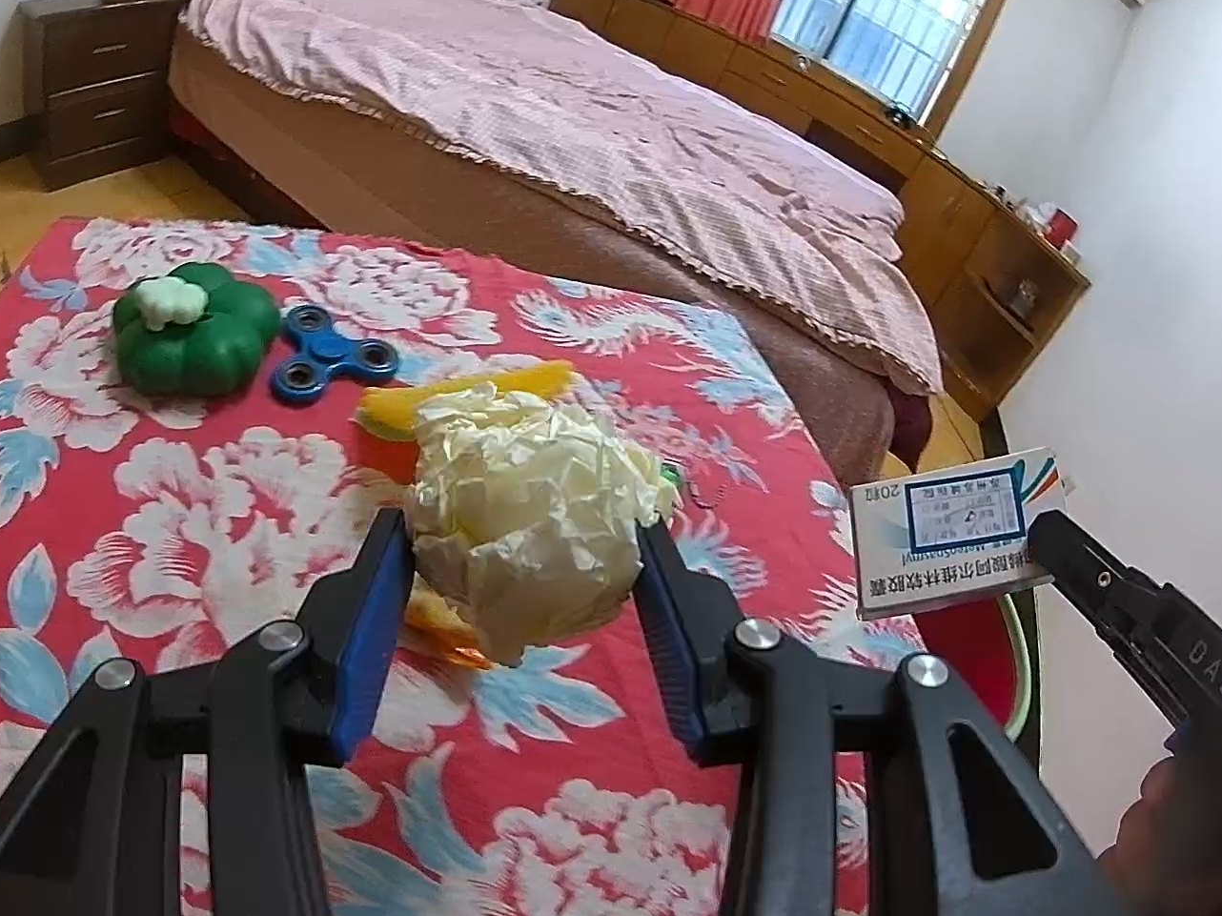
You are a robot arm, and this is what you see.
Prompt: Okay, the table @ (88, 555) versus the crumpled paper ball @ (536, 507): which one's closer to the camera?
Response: The crumpled paper ball

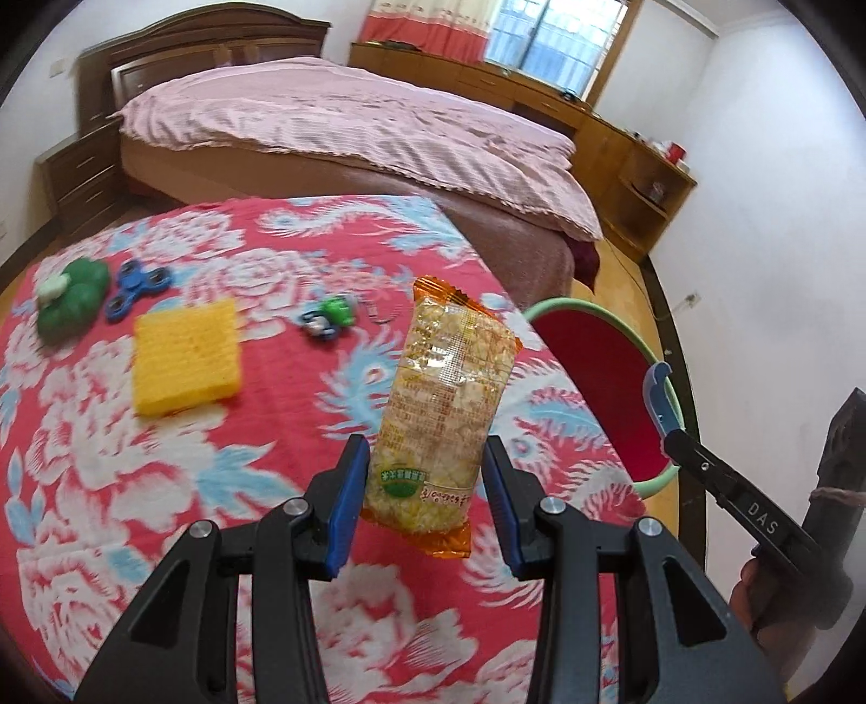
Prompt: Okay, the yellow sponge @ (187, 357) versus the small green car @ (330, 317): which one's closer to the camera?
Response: The yellow sponge

